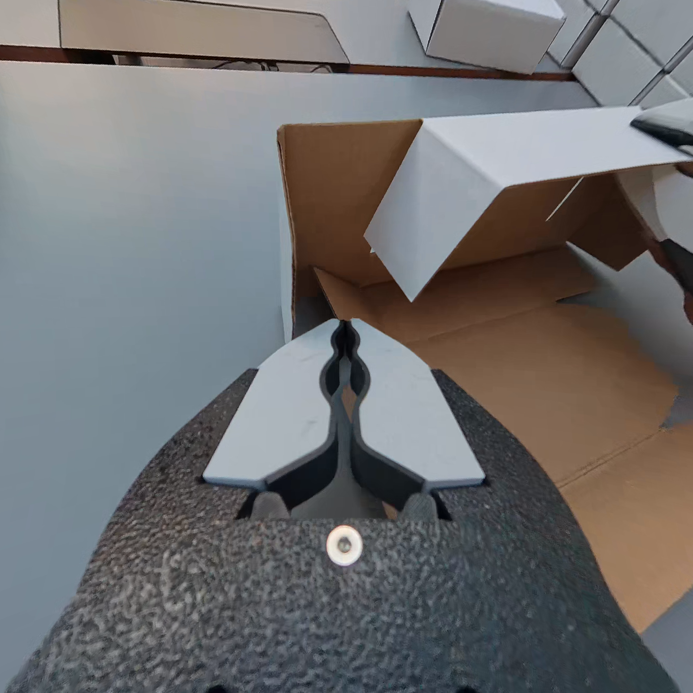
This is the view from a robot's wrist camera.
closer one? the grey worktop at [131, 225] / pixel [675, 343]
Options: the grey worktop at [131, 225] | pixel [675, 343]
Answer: the grey worktop at [131, 225]
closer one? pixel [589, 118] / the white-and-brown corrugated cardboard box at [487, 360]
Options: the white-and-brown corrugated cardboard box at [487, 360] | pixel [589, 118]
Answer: pixel [589, 118]
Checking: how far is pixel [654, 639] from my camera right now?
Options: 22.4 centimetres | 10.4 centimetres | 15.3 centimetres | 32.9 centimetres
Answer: 15.3 centimetres
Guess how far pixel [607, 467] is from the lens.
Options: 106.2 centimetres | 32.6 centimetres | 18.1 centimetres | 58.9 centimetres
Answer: 18.1 centimetres
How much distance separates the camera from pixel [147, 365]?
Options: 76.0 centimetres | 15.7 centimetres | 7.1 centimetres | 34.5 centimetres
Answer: 15.7 centimetres
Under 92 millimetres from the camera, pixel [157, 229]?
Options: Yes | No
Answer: No
